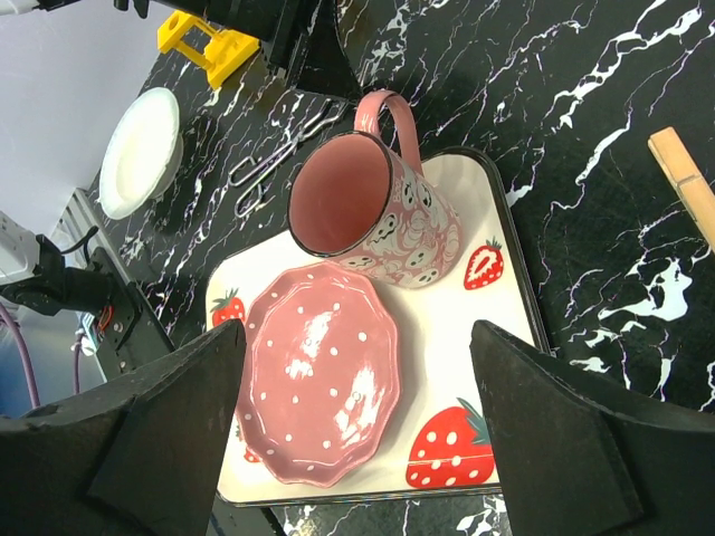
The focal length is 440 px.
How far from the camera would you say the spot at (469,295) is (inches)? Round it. 14 inches
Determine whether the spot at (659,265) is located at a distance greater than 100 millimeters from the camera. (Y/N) Y
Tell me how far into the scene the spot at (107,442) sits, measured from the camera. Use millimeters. 69 millimeters
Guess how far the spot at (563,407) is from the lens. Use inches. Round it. 3 inches
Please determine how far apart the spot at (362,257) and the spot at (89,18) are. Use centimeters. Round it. 74 centimeters
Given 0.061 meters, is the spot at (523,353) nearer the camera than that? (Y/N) N
